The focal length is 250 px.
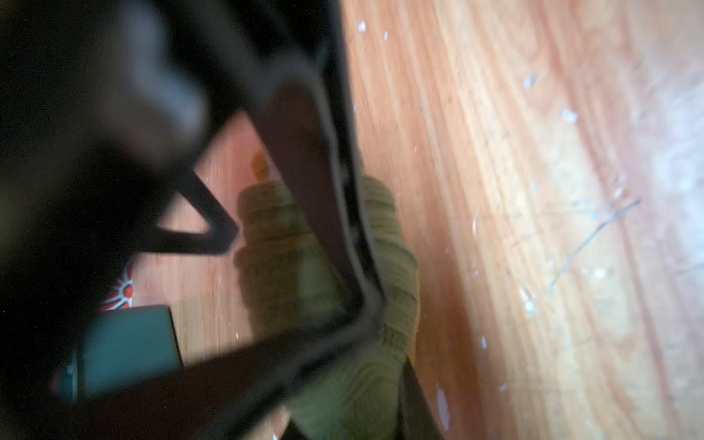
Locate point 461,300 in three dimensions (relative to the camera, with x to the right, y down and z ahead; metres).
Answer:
(0.044, 0.035, 0.103)

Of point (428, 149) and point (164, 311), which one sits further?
point (164, 311)

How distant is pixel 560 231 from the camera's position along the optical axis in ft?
0.28

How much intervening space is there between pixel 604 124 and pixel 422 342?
0.10m

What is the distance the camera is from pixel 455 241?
106 millimetres

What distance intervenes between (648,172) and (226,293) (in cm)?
27.5

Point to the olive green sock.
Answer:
(312, 275)

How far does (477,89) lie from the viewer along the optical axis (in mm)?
103

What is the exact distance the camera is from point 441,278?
0.357 ft

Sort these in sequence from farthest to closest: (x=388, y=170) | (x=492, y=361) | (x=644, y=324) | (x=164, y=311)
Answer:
(x=164, y=311), (x=388, y=170), (x=492, y=361), (x=644, y=324)

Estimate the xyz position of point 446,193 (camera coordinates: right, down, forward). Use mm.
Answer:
(39, -8, 109)

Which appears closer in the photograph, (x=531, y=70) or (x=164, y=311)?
(x=531, y=70)

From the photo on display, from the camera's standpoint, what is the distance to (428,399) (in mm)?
65

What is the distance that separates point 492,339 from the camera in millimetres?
96

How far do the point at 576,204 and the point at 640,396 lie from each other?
5.5 cm

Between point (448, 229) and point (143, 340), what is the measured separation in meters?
0.35

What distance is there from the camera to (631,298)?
0.242ft

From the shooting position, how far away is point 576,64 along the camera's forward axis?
0.275 ft
